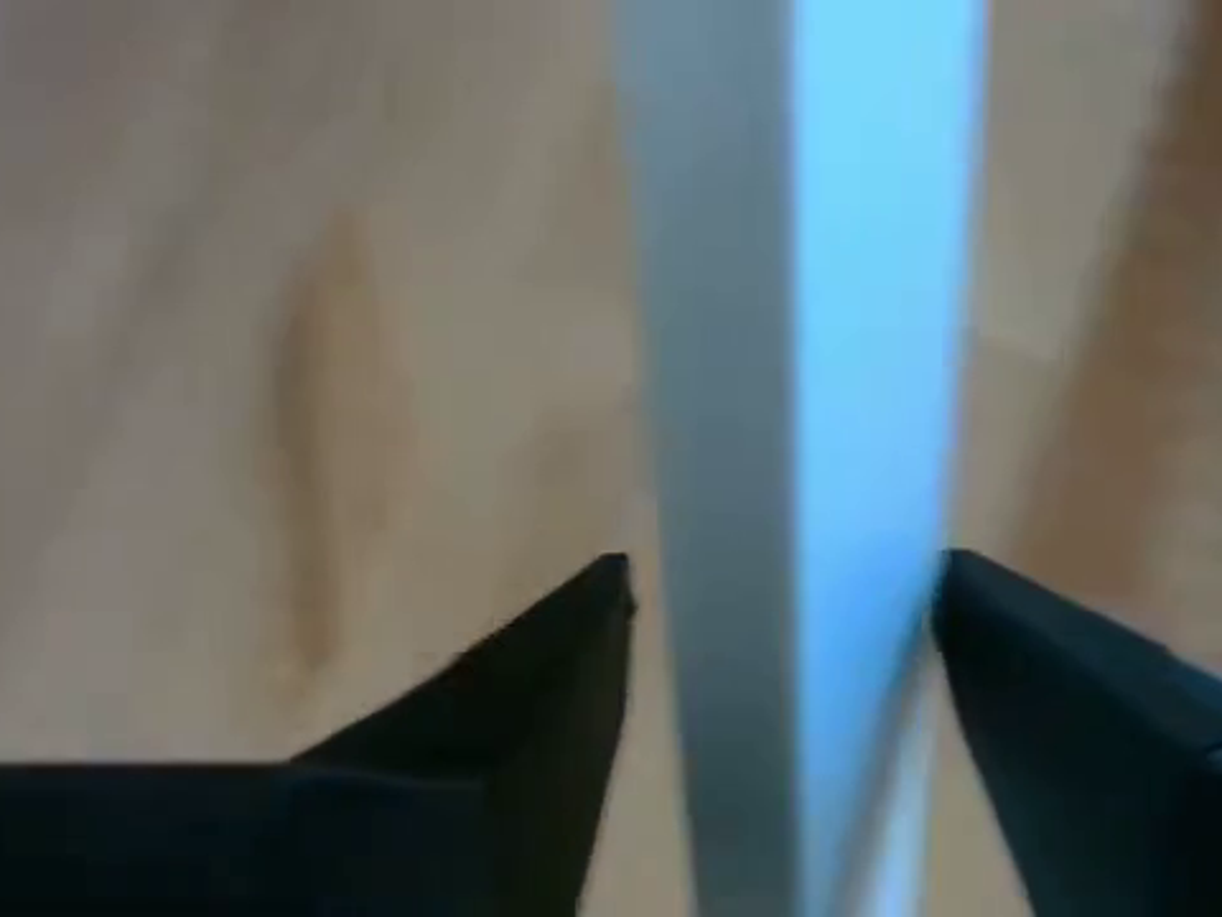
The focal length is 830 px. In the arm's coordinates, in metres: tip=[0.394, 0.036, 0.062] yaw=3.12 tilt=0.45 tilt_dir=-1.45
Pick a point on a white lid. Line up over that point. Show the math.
White lid: at (800, 383)
Where the gripper would land: (817, 598)
Offset right in the image ≈ -0.001 m
Offset up in the image ≈ 0.022 m
Image right, in the arm's axes = (cos(yaw), sin(yaw)) = (cos(3.12), sin(3.12)) = (-1.000, 0.022)
Image up, in the arm's axes = (-sin(yaw), cos(yaw)) = (-0.022, -1.000)
Move = offset right × image right + offset up × image up = -0.001 × (-1.000, 0.022) + 0.022 × (-0.022, -1.000) = (0.001, -0.022) m
New position = tip + move = (0.394, 0.036) + (0.001, -0.022) = (0.395, 0.014) m
Length of the move = √(0.001² + (-0.022)²) = 0.022 m
Lined up before moving (within 0.02 m)? 0.022 ≥ 0.02, so no
